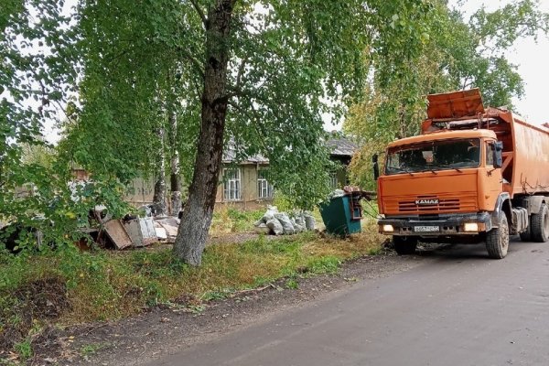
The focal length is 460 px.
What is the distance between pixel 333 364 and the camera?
4.42 metres

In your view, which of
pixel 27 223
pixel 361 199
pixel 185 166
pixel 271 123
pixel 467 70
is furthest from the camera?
pixel 467 70

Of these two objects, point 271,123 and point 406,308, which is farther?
point 271,123

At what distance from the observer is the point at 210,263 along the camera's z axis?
846cm

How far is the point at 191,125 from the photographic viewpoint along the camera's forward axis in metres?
9.91

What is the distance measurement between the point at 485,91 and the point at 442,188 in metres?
15.9

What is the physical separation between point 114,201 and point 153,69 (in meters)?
3.10

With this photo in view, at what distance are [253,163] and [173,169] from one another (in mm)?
9651

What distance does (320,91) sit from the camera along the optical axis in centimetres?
722

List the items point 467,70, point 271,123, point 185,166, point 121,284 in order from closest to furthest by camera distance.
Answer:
1. point 121,284
2. point 271,123
3. point 185,166
4. point 467,70

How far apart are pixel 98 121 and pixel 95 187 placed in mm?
995

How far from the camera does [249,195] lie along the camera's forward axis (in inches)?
965

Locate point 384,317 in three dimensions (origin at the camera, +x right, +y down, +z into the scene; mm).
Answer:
(1437, 1748, 5953)

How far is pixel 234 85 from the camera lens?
338 inches

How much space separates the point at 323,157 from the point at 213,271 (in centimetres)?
280

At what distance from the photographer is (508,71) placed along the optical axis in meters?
22.2

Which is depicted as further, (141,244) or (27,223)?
(141,244)

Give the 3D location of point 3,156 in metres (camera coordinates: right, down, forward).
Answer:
(-2.95, -0.29, 4.96)

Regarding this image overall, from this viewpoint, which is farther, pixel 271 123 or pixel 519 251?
pixel 519 251

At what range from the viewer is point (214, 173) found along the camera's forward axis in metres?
8.29

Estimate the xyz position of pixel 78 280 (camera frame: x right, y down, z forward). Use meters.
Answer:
(-2.86, 1.42, 6.64)

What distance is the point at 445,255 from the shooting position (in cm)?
1062

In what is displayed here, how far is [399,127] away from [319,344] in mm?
11539
